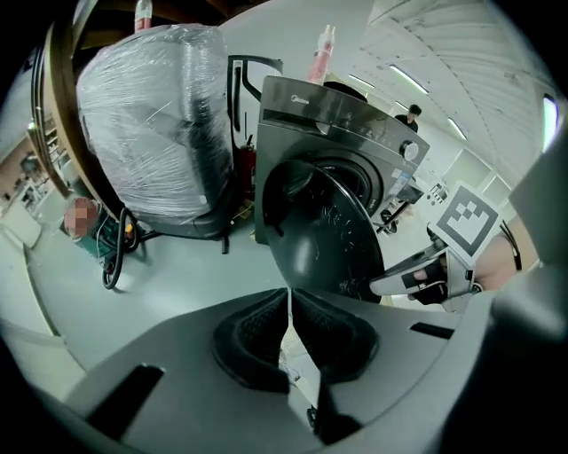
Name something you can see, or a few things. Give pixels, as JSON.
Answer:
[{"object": "door", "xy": [324, 231]}]

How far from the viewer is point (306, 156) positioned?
1.298 ft

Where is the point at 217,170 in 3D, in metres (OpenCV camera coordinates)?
(-0.358, -0.286, 0.643)

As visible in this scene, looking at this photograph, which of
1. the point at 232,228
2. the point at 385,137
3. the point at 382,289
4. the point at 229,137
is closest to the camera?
the point at 382,289

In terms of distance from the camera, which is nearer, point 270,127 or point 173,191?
point 270,127

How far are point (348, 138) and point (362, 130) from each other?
48 millimetres

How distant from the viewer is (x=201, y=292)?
0.625 m

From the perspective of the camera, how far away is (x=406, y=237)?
173.9 cm

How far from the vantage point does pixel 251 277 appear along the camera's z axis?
0.736 meters

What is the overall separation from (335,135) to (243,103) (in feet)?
3.240

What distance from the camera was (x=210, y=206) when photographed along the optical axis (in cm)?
66.3

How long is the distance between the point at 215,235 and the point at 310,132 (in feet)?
2.544

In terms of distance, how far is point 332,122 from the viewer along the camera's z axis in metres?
0.305

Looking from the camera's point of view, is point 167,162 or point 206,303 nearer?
point 167,162

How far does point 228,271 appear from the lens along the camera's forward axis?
2.388 feet

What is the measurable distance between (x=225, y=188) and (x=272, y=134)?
55.7cm

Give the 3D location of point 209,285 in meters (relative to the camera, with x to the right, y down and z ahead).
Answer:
(-0.430, 0.347, 0.659)

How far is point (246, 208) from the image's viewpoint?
3.371 feet
